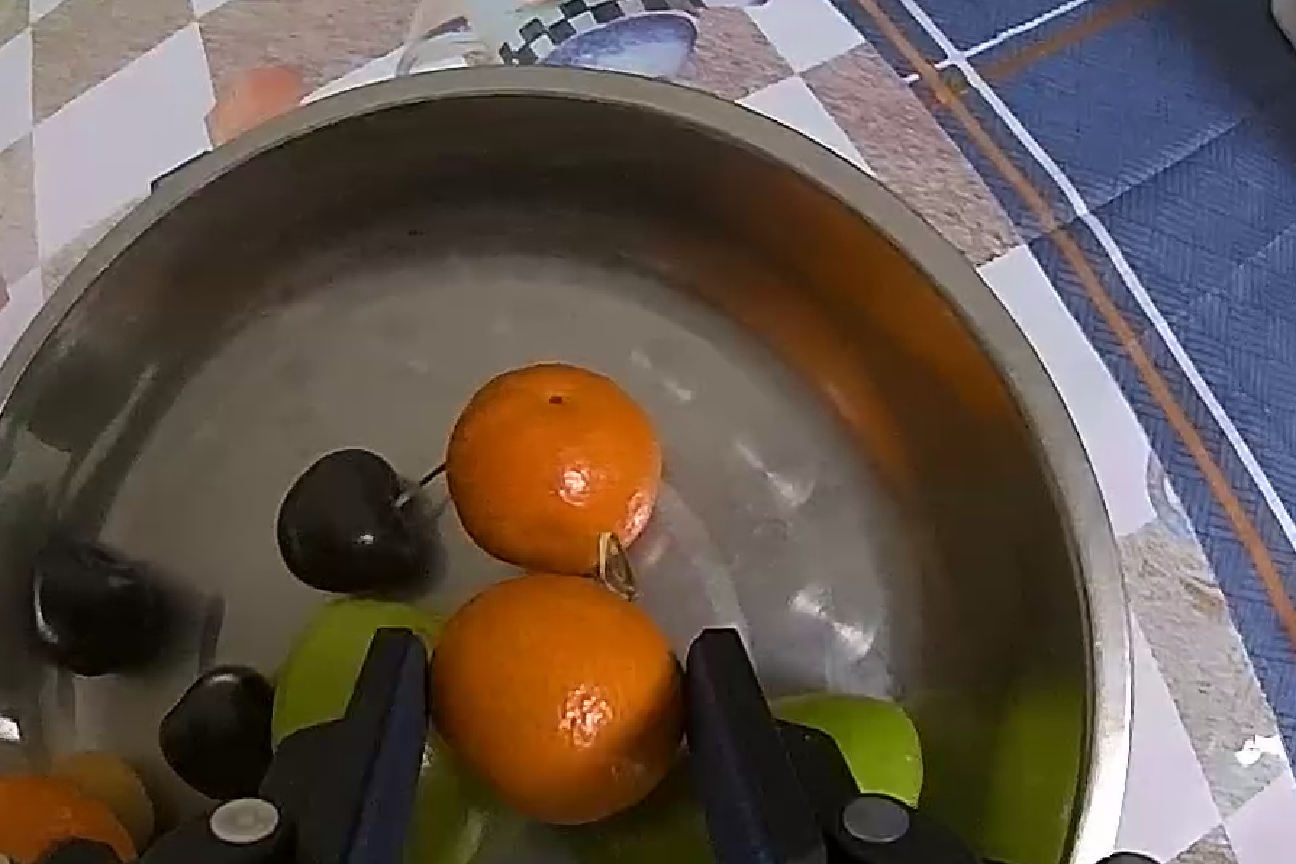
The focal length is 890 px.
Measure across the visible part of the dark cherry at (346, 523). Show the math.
True span ≈ 3.3 cm
Endpoints: (276, 520), (438, 527)
Apparent span = √((438 − 276)² + (527 − 520)²) = 162 px
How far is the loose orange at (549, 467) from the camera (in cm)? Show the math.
True span ≈ 3.7 cm
Endpoints: (446, 450), (661, 486)
Apparent span = √((661 − 446)² + (486 − 450)²) = 218 px
Depth = focal length × true span ÷ apparent span = 890 × 3.7 ÷ 218 = 15.1 cm
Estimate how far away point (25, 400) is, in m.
0.18
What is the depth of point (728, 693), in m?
0.10
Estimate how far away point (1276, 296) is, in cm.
15.0
